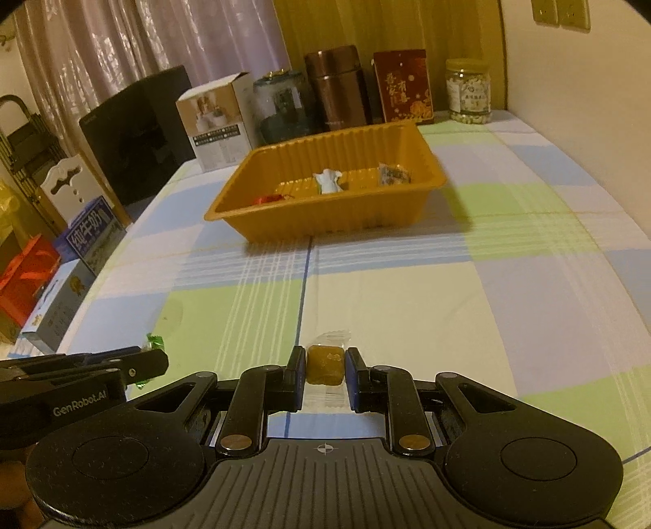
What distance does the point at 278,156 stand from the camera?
0.463 meters

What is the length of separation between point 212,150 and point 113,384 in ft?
1.921

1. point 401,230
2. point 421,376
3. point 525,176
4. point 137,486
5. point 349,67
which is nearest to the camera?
point 137,486

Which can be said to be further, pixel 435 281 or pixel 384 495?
pixel 435 281

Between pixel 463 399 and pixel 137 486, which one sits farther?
pixel 463 399

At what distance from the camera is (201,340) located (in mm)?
286

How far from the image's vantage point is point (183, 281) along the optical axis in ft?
1.179

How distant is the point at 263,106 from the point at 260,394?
1.985ft

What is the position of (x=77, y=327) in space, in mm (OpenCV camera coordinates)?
(-378, 69, 343)

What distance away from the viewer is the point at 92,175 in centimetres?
112.4

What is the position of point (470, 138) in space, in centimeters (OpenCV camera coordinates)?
(27.2, -27.2, 48.2)

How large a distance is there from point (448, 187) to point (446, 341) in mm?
243

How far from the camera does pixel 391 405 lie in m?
0.072

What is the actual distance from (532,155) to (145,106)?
0.946 m

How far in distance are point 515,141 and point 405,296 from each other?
43.5 cm

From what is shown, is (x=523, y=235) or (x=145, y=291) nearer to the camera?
(x=523, y=235)

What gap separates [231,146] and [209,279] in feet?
1.180

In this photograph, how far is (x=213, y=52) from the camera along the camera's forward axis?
1113mm

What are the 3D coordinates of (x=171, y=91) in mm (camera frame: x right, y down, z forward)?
(-488, -598, 724)

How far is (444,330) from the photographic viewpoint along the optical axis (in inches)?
9.36

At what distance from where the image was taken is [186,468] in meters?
0.046

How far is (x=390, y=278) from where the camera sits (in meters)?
0.291

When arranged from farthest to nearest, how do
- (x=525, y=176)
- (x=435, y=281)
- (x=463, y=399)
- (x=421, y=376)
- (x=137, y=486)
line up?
(x=525, y=176) → (x=435, y=281) → (x=421, y=376) → (x=463, y=399) → (x=137, y=486)
